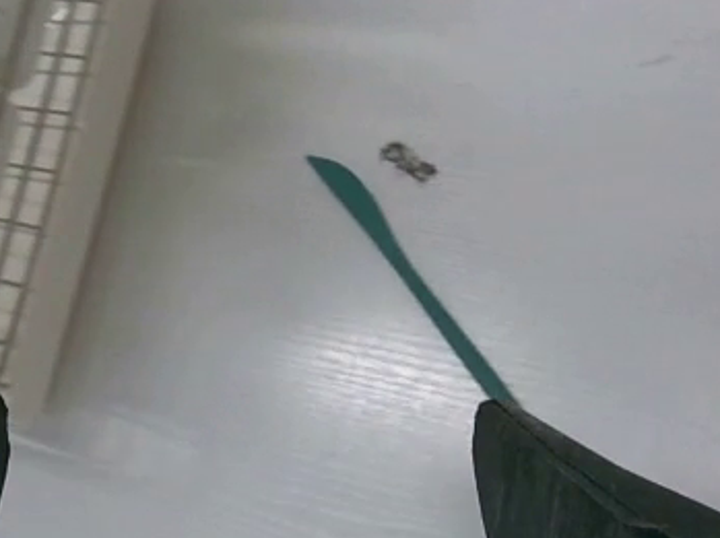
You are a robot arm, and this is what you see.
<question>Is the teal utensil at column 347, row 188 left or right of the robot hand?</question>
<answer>Right.</answer>
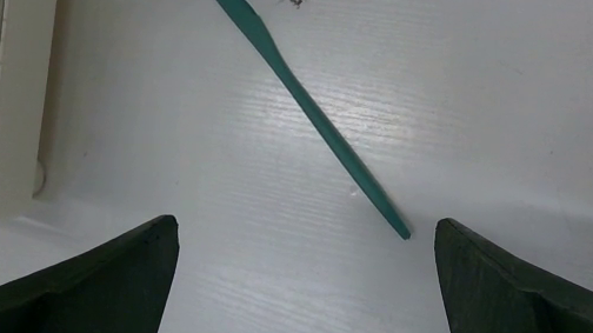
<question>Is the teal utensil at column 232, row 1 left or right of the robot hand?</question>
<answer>Left.</answer>
